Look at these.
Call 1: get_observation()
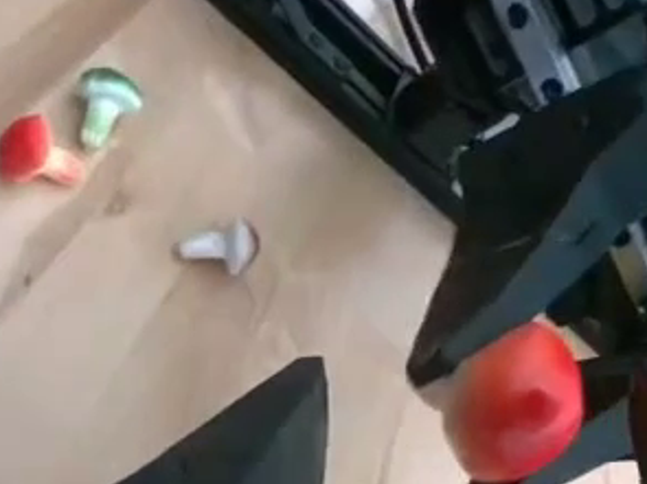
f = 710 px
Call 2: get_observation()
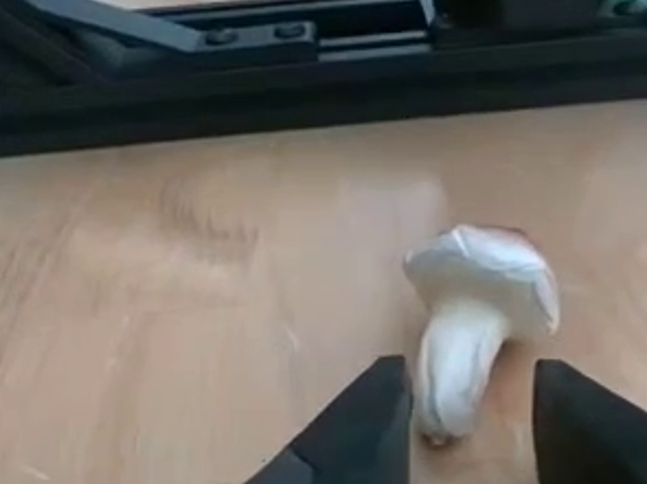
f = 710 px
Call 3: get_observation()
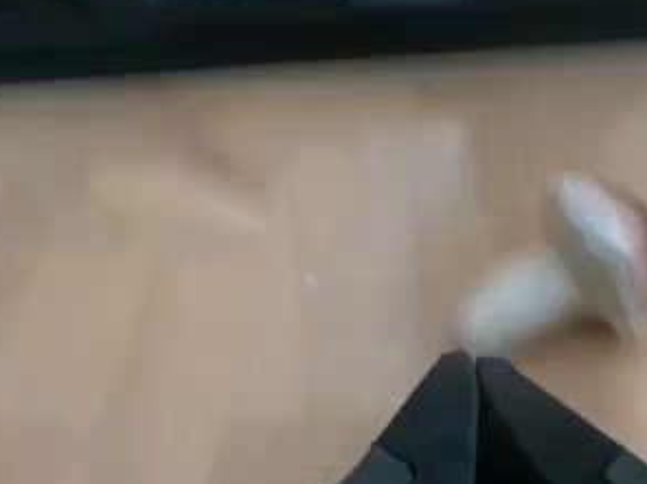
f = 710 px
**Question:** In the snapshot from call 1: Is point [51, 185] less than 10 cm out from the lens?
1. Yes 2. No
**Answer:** 2.

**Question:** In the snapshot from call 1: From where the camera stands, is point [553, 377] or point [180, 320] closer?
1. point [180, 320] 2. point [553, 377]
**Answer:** 2.

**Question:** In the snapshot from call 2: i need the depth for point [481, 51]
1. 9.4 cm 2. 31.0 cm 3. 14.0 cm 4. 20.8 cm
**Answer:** 4.

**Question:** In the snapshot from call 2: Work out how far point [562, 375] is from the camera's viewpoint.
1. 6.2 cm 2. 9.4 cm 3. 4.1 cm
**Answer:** 2.

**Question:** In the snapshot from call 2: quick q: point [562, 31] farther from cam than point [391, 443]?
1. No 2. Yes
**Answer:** 2.

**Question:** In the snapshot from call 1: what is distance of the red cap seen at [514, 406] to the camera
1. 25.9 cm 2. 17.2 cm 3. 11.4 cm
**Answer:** 3.

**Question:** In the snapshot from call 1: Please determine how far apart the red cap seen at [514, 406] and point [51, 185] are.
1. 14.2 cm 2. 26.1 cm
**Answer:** 2.

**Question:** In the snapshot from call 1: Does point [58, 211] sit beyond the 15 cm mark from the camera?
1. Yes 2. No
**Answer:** 1.

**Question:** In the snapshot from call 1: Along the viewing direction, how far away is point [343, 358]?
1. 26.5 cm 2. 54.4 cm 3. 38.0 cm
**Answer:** 3.

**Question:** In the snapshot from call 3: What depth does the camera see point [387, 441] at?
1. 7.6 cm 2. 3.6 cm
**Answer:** 1.

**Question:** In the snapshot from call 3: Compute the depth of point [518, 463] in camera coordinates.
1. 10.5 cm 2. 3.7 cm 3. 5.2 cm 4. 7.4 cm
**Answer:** 4.

